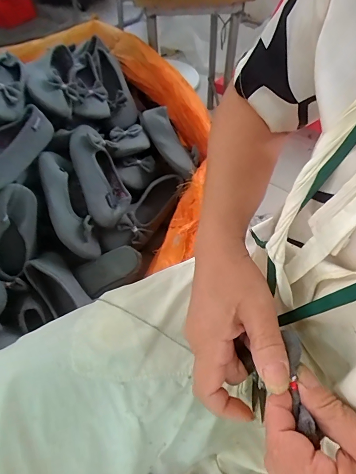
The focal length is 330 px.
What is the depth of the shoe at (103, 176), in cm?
70.1
